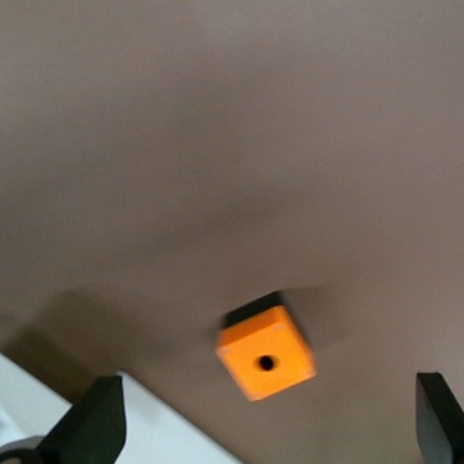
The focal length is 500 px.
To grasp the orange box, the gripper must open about 3 inches.
